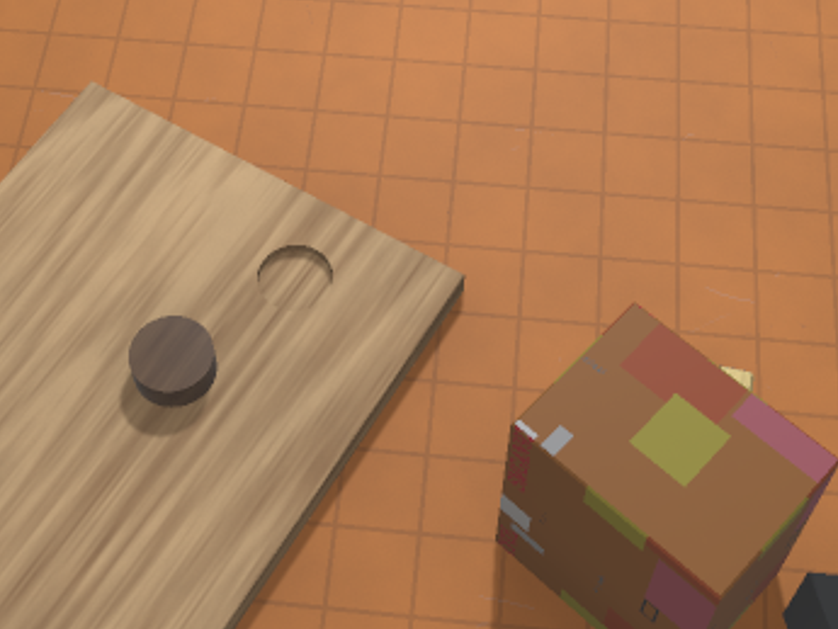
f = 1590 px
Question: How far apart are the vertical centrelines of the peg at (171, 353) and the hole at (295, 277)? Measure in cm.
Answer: 6 cm

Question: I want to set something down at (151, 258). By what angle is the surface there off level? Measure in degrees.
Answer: 0°

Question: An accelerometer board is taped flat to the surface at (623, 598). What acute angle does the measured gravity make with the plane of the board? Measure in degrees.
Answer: 0°

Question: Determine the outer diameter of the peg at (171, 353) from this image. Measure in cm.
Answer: 3 cm

